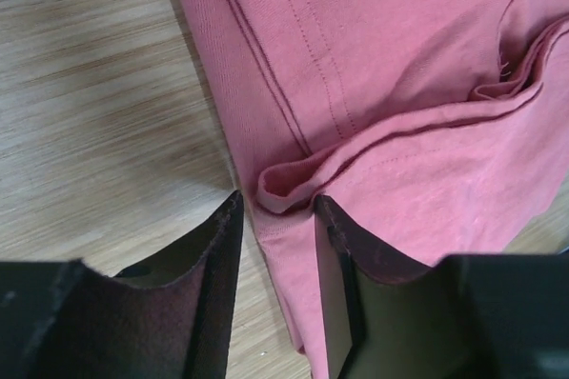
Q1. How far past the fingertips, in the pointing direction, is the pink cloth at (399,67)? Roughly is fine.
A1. The approach-axis offset between the TCP and the pink cloth at (399,67) is 2 in.

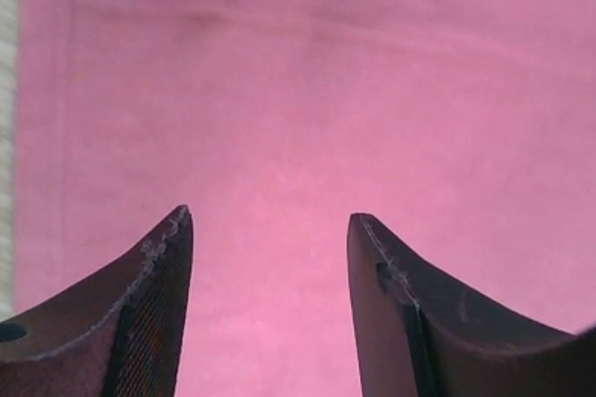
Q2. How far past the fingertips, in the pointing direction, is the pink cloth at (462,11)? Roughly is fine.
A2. The approach-axis offset between the TCP and the pink cloth at (462,11) is 4 in.

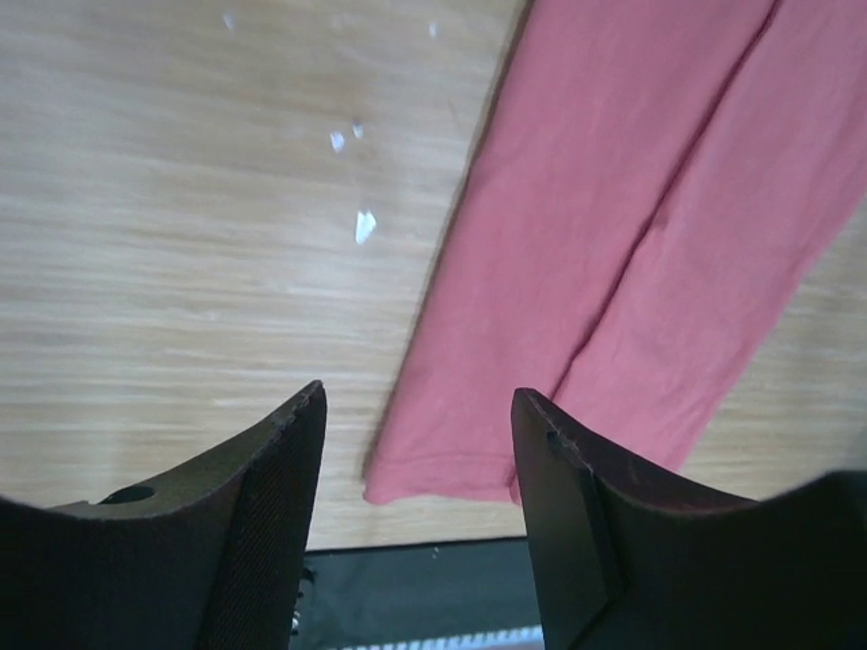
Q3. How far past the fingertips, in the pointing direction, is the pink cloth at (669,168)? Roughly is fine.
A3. The approach-axis offset between the TCP and the pink cloth at (669,168) is 6 in.

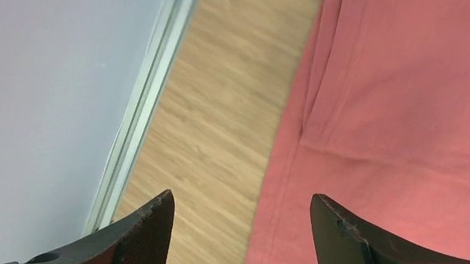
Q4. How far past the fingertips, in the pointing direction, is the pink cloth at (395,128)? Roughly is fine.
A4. The approach-axis offset between the TCP and the pink cloth at (395,128) is 3 in.

